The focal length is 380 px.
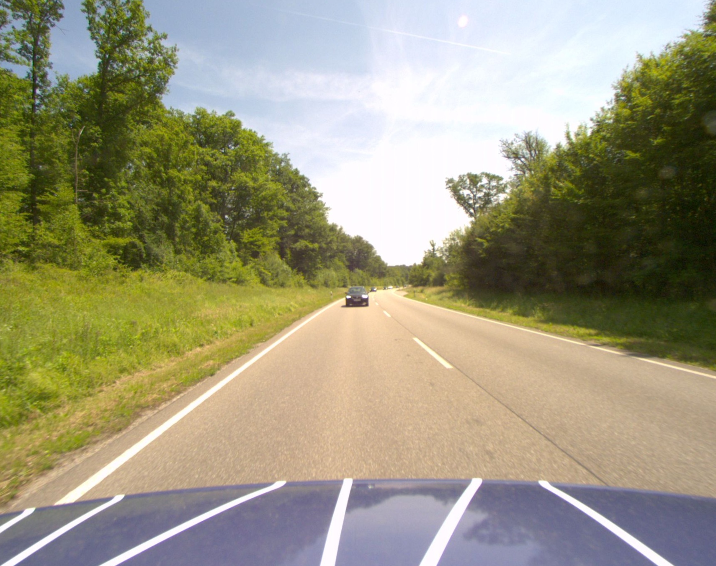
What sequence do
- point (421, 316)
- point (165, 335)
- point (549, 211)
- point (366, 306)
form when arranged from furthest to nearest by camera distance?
point (366, 306)
point (549, 211)
point (421, 316)
point (165, 335)

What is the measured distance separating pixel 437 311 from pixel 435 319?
17.0ft

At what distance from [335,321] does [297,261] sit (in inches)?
2242

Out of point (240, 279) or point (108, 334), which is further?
point (240, 279)

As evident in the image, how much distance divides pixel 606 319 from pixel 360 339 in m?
9.14

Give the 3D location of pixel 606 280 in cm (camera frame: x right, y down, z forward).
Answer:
(1253, -14, 1963)

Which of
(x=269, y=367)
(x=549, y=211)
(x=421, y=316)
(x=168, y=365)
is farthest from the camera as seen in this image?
(x=549, y=211)

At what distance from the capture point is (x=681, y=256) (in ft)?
49.4

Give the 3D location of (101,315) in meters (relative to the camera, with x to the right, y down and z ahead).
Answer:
(-7.80, 0.99, 11.36)

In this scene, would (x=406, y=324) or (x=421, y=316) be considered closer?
(x=406, y=324)

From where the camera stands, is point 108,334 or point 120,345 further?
point 108,334

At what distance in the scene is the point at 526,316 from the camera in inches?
716

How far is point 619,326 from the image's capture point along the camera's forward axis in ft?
45.0

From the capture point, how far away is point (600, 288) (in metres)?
22.3

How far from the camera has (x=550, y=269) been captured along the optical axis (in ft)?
83.7

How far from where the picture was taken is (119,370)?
730 centimetres

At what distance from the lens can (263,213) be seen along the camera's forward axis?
54097 mm

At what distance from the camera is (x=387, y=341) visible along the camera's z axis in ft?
37.1

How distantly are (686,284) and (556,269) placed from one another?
11980mm

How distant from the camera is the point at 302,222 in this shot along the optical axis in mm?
73334

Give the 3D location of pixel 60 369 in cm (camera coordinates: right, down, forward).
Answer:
(-589, 171, 734)

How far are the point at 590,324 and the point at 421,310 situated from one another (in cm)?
1083

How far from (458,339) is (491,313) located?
919cm
